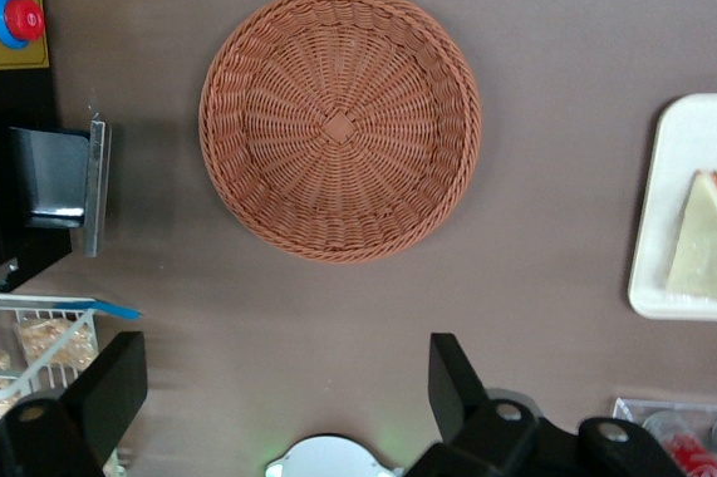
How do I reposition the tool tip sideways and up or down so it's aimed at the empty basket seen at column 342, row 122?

3.1 centimeters to the right, then 5.7 centimeters up.

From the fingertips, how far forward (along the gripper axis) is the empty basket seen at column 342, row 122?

About 39.4 centimeters.

